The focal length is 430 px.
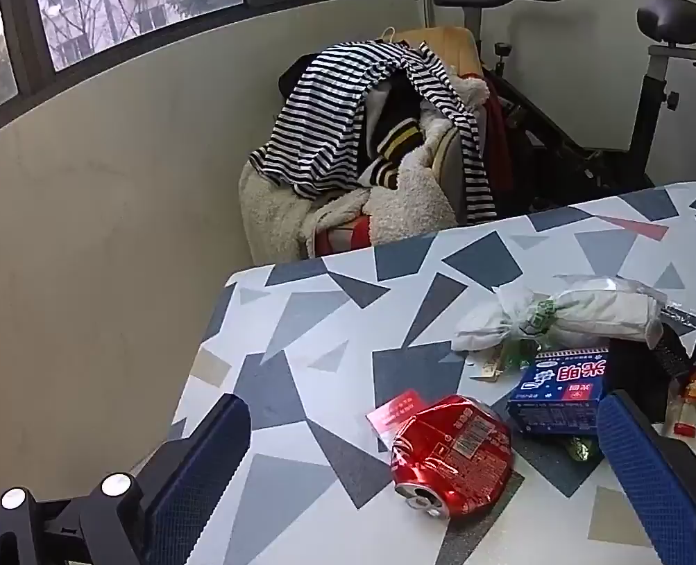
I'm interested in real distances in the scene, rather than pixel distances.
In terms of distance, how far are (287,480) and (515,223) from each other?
20.85 inches

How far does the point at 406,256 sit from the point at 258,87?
78.2 cm

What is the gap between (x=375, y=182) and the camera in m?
0.940

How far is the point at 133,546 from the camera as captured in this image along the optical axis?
0.058 metres

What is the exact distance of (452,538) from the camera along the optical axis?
0.971ft

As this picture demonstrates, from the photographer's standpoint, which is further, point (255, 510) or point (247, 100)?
point (247, 100)

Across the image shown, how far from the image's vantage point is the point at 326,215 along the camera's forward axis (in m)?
0.980

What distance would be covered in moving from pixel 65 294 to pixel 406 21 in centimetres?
147.3

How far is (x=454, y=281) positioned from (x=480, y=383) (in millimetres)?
195

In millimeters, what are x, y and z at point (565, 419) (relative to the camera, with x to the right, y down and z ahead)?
(175, 115, 305)

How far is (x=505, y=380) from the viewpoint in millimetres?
416

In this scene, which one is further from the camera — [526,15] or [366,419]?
[526,15]

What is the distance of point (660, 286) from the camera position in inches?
17.09

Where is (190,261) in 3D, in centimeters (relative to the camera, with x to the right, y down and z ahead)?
(-44.6, -5.5, 114.4)

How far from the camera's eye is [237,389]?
52.6cm

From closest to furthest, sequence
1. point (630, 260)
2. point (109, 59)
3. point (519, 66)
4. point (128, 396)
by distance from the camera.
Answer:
point (630, 260), point (109, 59), point (128, 396), point (519, 66)

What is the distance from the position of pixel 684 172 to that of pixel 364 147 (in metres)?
1.043

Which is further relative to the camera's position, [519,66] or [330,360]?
[519,66]

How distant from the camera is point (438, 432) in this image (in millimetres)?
339

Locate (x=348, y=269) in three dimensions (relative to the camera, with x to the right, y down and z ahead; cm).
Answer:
(0.0, -2.1, 69.7)

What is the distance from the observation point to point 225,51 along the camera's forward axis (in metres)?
1.034

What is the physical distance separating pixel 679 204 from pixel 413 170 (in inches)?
20.15

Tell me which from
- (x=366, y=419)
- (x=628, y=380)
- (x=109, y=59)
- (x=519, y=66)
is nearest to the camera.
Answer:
(x=628, y=380)
